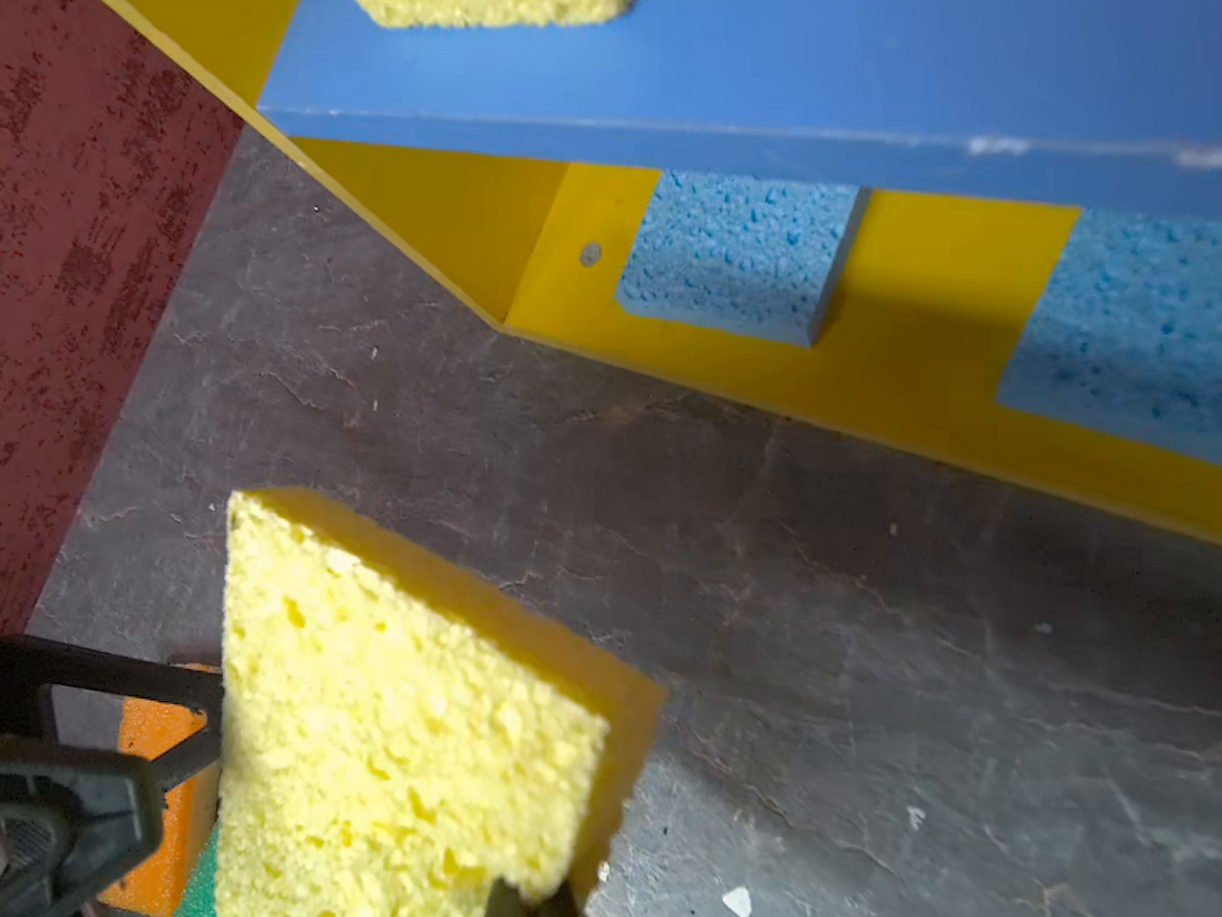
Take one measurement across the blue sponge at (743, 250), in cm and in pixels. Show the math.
Physical span ~ 7.4 cm
Edge pixels: (639, 231), (840, 268)
Apparent span = sqrt((840 - 639)**2 + (268 - 231)**2) = 204 px
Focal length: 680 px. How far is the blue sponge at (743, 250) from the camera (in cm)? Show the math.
Depth = focal length * physical span / apparent span = 680 * 7.4 / 204 = 24.7 cm
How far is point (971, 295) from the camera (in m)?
0.206
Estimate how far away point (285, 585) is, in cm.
10.9
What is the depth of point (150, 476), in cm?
46.4
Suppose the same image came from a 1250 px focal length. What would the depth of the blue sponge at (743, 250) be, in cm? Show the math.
Depth = focal length * physical span / apparent span = 1250 * 7.4 / 204 = 45.3 cm
